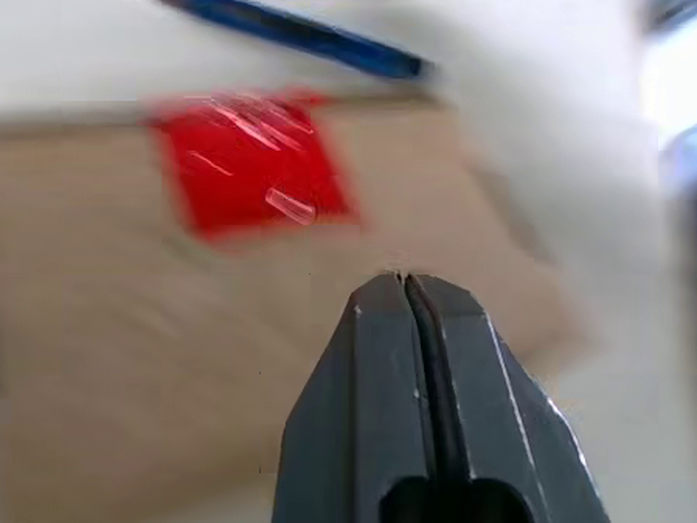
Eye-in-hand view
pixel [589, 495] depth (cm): 5.9
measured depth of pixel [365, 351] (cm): 6.8
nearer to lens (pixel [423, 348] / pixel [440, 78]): pixel [423, 348]
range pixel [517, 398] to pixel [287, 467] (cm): 2.5
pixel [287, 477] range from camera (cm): 6.1
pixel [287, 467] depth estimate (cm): 6.2
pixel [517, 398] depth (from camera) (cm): 6.6
